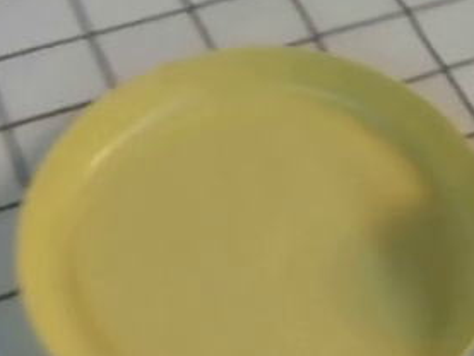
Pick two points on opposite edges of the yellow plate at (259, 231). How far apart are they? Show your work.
Actual span: about 18.2 cm
Edge pixels: (50, 353), (464, 142)
Apparent span = sqrt((464 - 50)^2 + (353 - 142)^2) = 465 px
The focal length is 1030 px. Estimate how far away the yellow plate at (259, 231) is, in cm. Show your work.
Depth = focal length * actual span / apparent span = 1030 * 18.2 / 465 = 40.3 cm
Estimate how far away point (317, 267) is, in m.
0.405
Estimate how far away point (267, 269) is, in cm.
40.4
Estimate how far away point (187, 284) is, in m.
0.399
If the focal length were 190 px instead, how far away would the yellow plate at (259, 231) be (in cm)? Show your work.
Depth = focal length * actual span / apparent span = 190 * 18.2 / 465 = 7.4 cm
